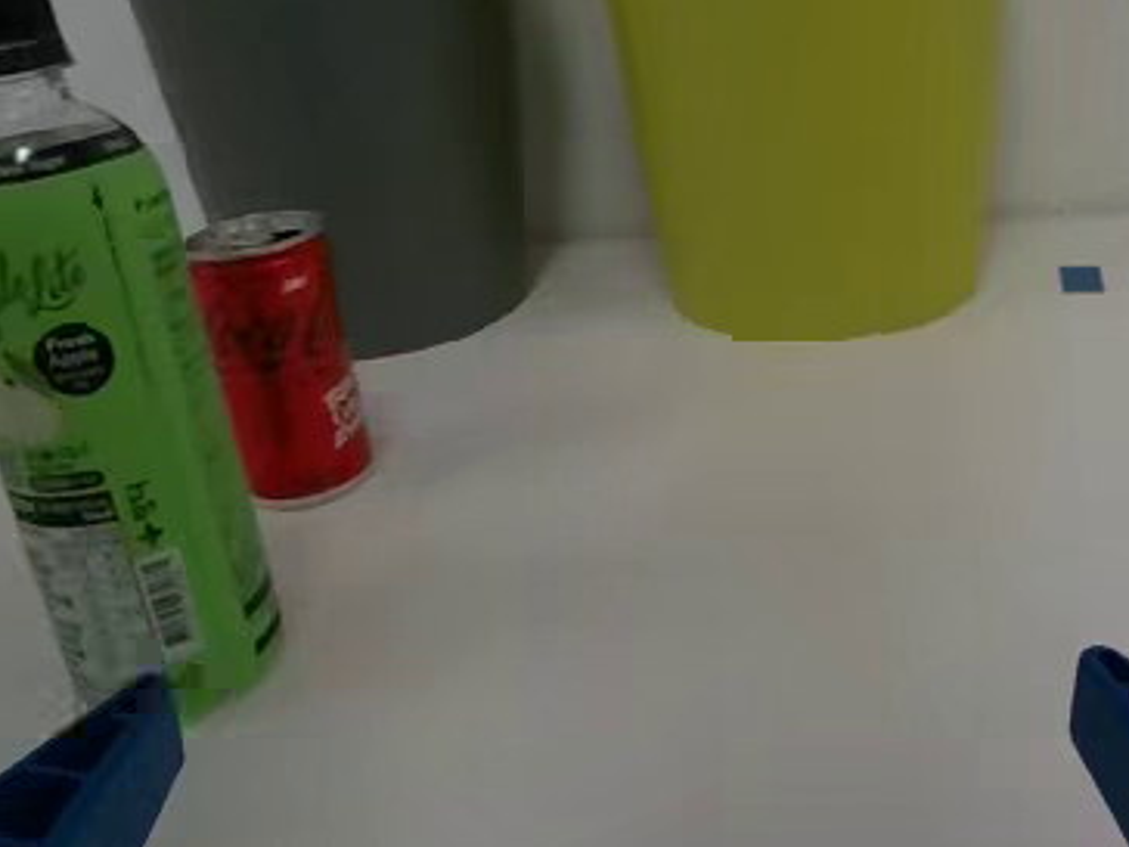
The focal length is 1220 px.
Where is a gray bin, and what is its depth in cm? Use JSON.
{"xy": [370, 54], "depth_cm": 54.9}
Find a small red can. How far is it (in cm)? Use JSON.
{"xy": [268, 302], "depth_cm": 43.7}
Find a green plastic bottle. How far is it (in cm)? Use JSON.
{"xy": [60, 274], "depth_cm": 30.2}
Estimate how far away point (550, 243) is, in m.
0.753
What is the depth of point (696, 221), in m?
0.561
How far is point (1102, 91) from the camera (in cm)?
65.9
